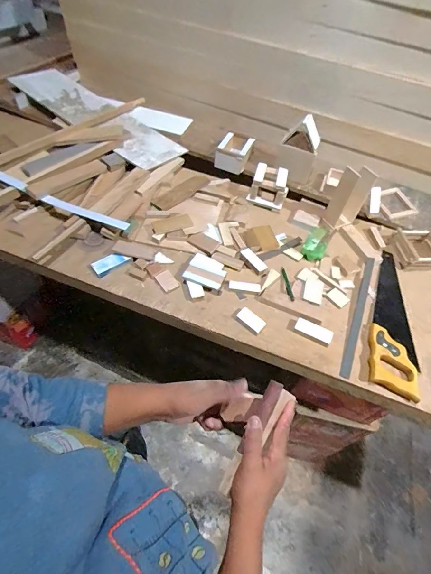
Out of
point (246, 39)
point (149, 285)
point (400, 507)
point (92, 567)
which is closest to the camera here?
point (92, 567)

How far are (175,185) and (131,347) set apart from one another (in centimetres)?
95.8

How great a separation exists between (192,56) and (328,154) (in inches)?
22.19

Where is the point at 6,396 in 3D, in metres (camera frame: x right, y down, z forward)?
(-0.235, 0.123, 0.354)

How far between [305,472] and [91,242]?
1219 mm

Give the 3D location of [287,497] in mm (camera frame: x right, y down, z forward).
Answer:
(281, 817, 1223)

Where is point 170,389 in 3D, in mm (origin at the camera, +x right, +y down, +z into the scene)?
(-61, 137, 421)

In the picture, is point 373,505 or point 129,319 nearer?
point 373,505

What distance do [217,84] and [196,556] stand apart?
126.9 centimetres

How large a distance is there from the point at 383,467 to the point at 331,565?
1.461 ft

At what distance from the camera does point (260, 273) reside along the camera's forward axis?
78.7cm

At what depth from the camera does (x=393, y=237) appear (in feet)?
2.846

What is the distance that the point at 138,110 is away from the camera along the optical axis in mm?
1146

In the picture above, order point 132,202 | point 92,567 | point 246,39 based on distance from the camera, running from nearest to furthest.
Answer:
point 92,567
point 132,202
point 246,39

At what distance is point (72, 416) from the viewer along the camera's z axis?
399mm

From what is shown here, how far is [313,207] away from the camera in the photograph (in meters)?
0.931

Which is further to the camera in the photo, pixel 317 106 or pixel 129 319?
pixel 129 319

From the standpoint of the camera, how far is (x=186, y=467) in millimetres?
1235

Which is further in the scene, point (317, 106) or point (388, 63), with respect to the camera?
point (317, 106)

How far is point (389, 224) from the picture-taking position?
3.048 feet

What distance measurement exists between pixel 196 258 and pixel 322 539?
114.5 cm

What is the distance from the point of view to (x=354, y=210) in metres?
0.893

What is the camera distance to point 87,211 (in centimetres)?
80.8
